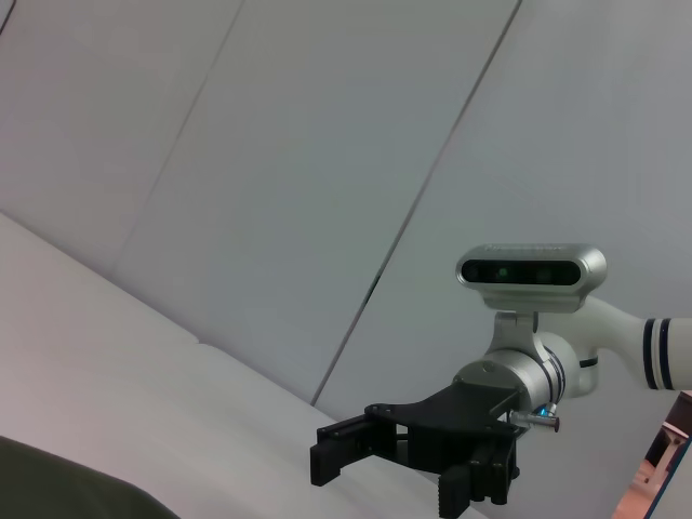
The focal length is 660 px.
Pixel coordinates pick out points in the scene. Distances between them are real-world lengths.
> The spot at [440, 20] is how far from the spot at [247, 92]? Don't use digits.
Two hundred ninety-nine millimetres
> The spot at [491, 328] is how far from the spot at [422, 347]? Don't use digits.
Ninety-four millimetres
> The spot at [345, 385] is how far from the spot at [408, 199]? Don't use digits.
Two hundred seventy millimetres
